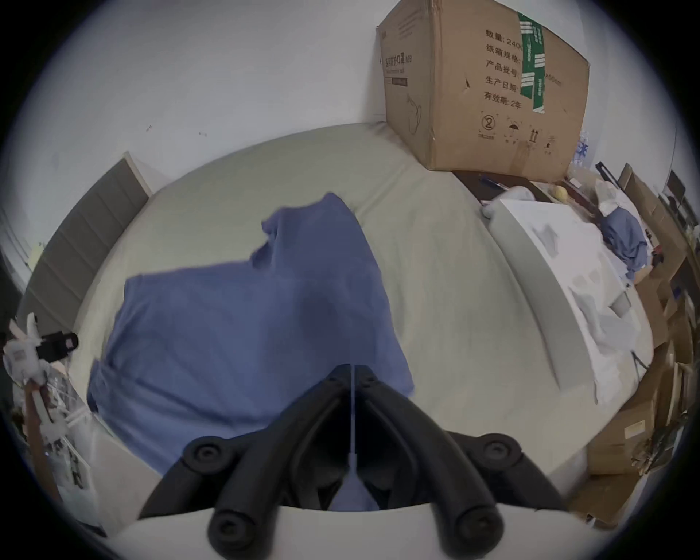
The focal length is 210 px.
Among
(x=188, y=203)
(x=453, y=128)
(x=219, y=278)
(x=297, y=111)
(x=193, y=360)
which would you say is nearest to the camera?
(x=193, y=360)

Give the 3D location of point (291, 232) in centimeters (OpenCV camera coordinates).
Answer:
(-9.4, -7.8, 32.2)

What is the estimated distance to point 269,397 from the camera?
19.6 centimetres

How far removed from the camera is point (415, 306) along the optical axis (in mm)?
239

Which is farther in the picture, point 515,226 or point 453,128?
point 453,128

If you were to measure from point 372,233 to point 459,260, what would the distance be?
138 millimetres

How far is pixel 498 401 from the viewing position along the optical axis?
6.26 inches

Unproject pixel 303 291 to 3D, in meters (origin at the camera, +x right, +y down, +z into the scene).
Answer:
(-0.059, 0.014, 0.259)

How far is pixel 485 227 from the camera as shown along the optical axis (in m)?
0.301

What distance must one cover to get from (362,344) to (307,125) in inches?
40.04

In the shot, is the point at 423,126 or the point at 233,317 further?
the point at 423,126

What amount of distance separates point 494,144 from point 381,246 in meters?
0.430

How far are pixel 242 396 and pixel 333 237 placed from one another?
0.246m

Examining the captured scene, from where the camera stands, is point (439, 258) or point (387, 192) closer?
point (439, 258)

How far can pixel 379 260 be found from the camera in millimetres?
284

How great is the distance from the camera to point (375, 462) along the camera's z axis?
0.220ft

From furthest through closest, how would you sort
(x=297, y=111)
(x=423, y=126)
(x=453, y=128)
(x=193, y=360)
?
1. (x=297, y=111)
2. (x=423, y=126)
3. (x=453, y=128)
4. (x=193, y=360)

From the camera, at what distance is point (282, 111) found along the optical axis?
72.5cm

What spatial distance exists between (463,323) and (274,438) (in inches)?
9.09

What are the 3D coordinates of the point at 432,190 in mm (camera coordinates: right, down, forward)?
(169, -184, 380)

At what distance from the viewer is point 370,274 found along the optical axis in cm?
26.5

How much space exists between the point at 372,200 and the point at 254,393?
36.2 centimetres

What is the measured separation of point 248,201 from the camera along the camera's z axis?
0.439 metres
